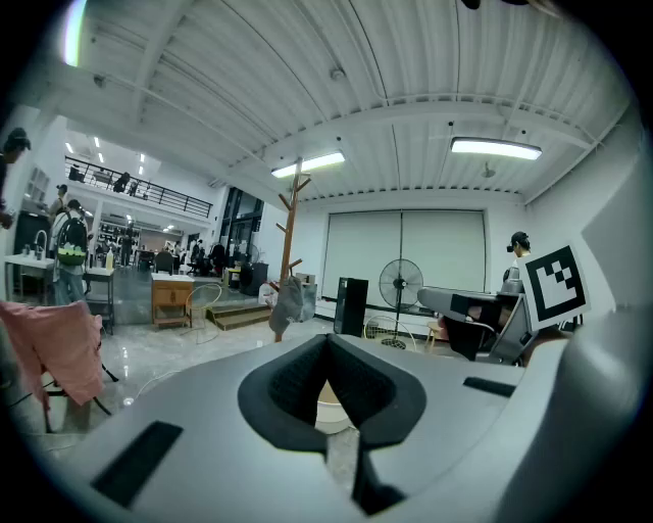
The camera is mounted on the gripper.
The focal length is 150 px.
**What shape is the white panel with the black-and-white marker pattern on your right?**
Roughly square

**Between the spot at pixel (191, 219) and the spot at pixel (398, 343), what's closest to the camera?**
the spot at pixel (398, 343)

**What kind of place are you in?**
I'm in a large, bright indoor workspace with a shiny floor and a white ribbed ceiling.

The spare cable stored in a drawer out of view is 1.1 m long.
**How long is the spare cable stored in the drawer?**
1.1 m

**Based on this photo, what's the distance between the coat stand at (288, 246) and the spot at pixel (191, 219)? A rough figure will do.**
9.6 m

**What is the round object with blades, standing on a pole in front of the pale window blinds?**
Fan

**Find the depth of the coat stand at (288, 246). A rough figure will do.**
0.8 m

